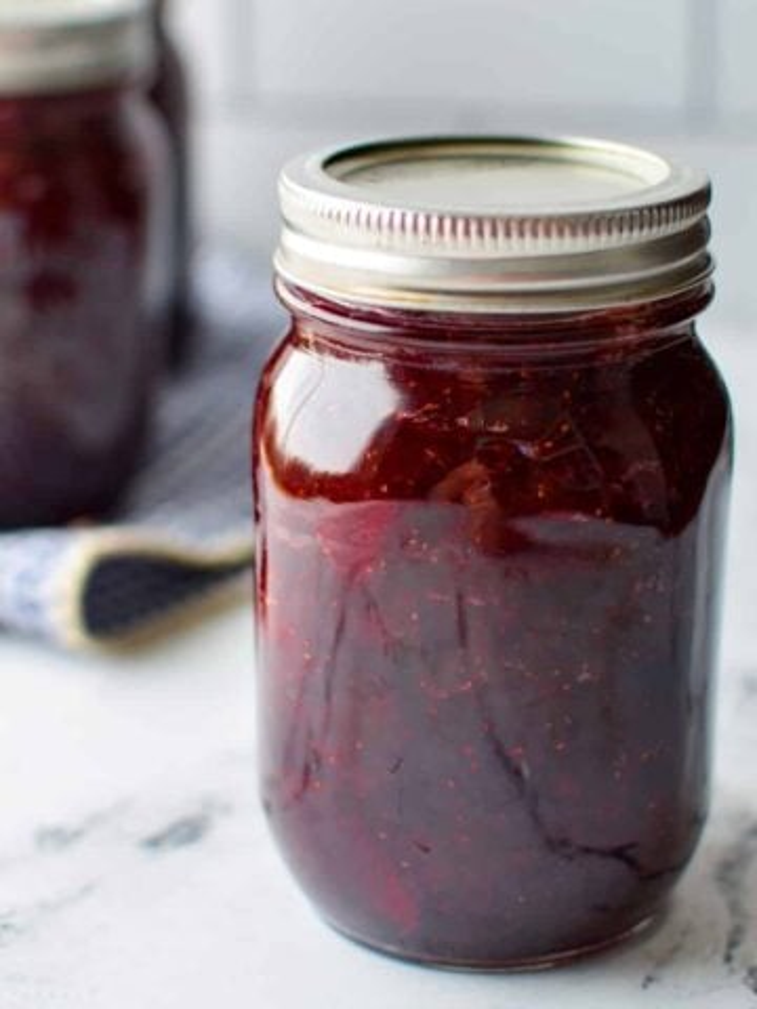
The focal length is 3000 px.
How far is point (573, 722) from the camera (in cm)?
50.3
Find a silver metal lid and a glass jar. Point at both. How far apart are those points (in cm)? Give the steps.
Silver metal lid: at (495, 225), depth ≈ 47.5 cm
Glass jar: at (488, 543), depth ≈ 48.9 cm
Difference in the image plane ≈ 5.0 cm
Depth difference = 48.9 - 47.5 = 1.4 cm
Straight-line distance = sqrt(difference in the image plane^2 + depth difference^2) = sqrt(5.0^2 + 1.4^2) = 5.2 cm
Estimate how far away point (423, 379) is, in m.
0.491
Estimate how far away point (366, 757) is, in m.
0.512
